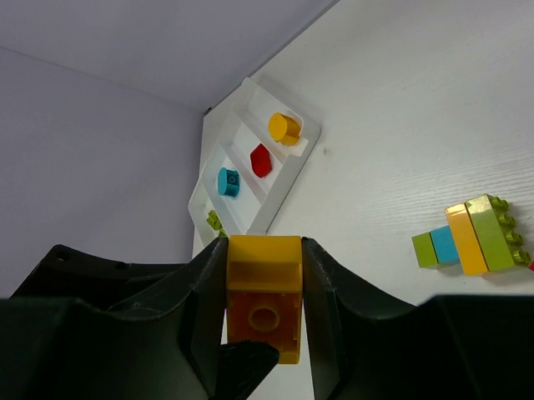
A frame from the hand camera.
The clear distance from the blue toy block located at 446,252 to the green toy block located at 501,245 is 2.1 centimeters.
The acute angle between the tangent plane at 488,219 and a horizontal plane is 2 degrees.
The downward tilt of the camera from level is 34 degrees.
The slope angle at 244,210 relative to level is 0 degrees.
